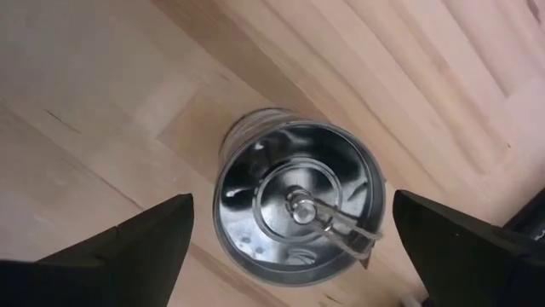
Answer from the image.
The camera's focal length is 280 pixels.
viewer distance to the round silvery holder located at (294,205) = 11.7 cm.
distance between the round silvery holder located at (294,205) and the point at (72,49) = 16.9 cm.
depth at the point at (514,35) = 21.0 cm.
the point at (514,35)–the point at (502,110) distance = 5.7 cm.
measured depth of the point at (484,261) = 6.6 cm.
